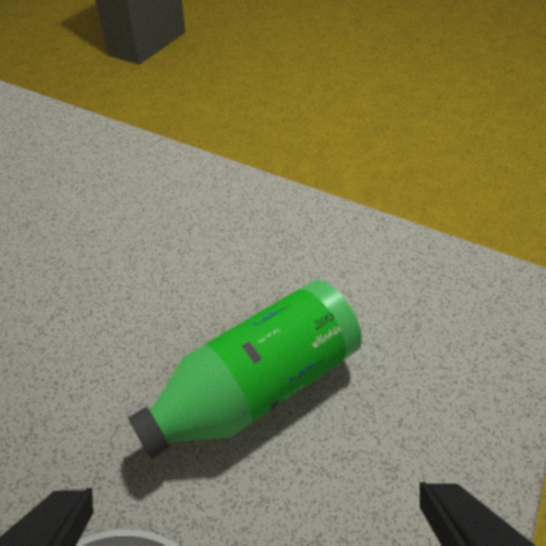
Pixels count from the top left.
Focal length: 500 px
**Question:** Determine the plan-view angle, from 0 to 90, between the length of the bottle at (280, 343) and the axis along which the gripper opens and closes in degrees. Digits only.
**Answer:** 34

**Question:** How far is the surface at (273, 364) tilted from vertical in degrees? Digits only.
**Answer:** 53

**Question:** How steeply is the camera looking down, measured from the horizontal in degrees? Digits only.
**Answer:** 50

